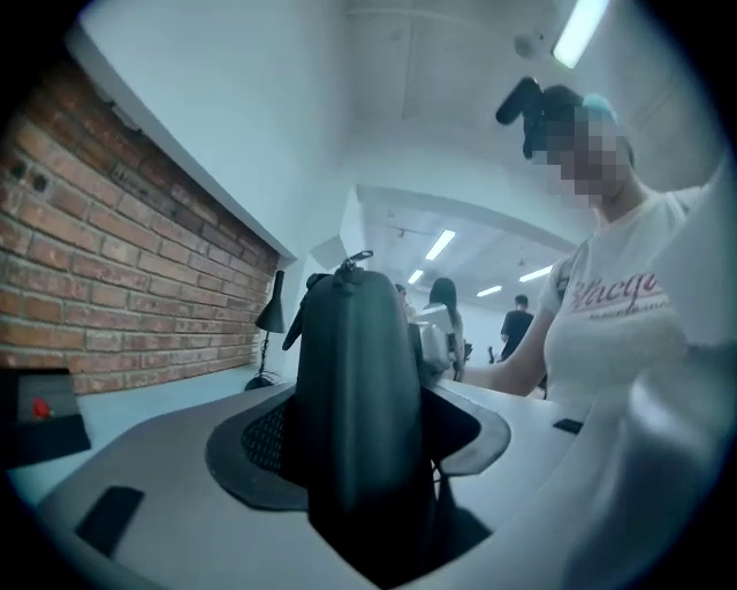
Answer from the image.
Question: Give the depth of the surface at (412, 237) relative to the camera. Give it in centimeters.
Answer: The surface at (412, 237) appears at a camera distance of 287.6 cm.

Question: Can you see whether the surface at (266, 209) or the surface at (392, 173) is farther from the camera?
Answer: In this photo, of the surface at (266, 209) and the surface at (392, 173), the more distant one is the surface at (392, 173).

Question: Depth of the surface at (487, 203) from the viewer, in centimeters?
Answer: Looking through the camera, the surface at (487, 203) is about 107.2 cm away.

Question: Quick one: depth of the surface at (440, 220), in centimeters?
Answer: The camera is separated from the surface at (440, 220) by 230.9 cm.

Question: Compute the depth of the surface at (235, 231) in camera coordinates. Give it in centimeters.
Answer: From where the picture was taken, the surface at (235, 231) is about 62.7 cm away.

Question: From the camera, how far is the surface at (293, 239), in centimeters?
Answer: The distance between the camera and the surface at (293, 239) comes out to 91.8 cm.

